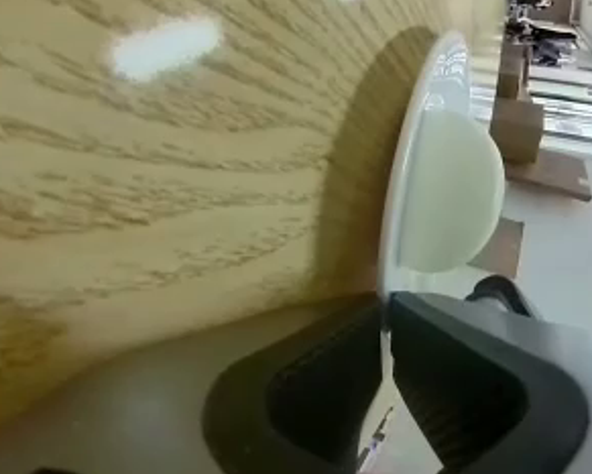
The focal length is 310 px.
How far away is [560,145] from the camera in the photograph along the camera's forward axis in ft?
9.399

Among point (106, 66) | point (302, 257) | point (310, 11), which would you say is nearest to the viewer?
point (106, 66)

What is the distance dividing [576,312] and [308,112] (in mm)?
2422

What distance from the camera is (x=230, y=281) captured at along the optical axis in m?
0.085

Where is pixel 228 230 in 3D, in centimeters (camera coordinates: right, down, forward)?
(-1.5, -0.1, 7.1)

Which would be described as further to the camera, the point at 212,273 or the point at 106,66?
the point at 212,273

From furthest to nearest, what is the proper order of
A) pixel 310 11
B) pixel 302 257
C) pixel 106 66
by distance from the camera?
pixel 302 257 > pixel 310 11 > pixel 106 66

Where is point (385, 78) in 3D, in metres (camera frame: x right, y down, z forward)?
(0.033, -0.062, 0.106)

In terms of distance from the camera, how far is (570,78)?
3.673m

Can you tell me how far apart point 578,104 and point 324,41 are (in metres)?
5.876

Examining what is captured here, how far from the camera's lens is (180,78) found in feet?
0.156

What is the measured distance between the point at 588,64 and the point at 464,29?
7.470 m

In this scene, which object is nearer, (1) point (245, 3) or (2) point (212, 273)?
(1) point (245, 3)

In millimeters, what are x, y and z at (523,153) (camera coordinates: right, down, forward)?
(1919, -627, 2073)

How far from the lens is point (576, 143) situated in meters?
2.798

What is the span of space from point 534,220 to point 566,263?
45.7 centimetres

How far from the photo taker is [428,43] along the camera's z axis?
0.384 ft

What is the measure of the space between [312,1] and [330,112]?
0.103ft

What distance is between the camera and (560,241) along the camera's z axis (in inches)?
73.37

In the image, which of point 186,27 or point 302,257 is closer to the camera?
point 186,27

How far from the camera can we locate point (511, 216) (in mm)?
2149

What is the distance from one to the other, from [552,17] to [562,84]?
10.706ft

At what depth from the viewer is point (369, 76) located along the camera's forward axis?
3.52 inches
